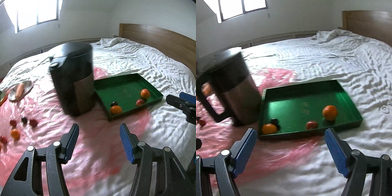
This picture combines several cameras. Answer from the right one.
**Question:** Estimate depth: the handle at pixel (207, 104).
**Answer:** ~22.8 cm

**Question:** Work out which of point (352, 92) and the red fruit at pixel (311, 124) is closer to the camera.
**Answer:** the red fruit at pixel (311, 124)

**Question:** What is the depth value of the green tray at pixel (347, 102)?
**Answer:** ~36.7 cm

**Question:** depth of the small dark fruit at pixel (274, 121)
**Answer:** ~32.2 cm

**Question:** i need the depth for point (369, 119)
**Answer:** ~29.4 cm

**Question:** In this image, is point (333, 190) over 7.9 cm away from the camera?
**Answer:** yes

